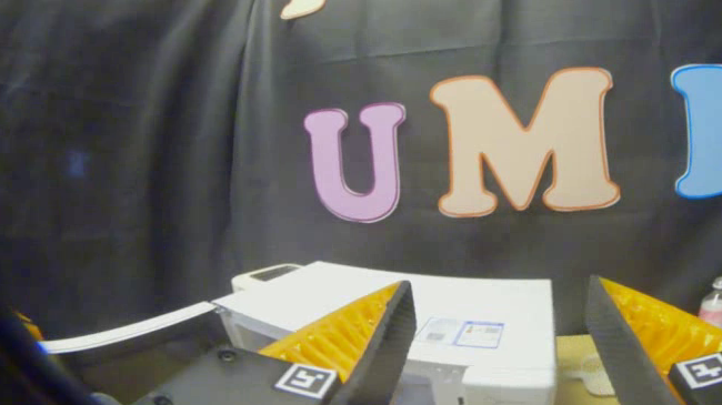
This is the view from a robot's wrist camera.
Which is closer to the camera if you compare the spot at pixel [638, 30] and the spot at pixel [233, 51]?

The spot at pixel [638, 30].

Depth comparison between the spot at pixel [410, 13] and the spot at pixel [601, 80]: which is farther?

The spot at pixel [410, 13].

Could you check which is nearer to the camera, the spot at pixel [267, 120] or the spot at pixel [594, 10]?

The spot at pixel [594, 10].

i need the depth for the spot at pixel [567, 104]

Approx. 553 millimetres.

Roughly how far is the spot at pixel [567, 104] from the spot at pixel [594, 10] in the actual scene?

Approx. 236 millimetres.

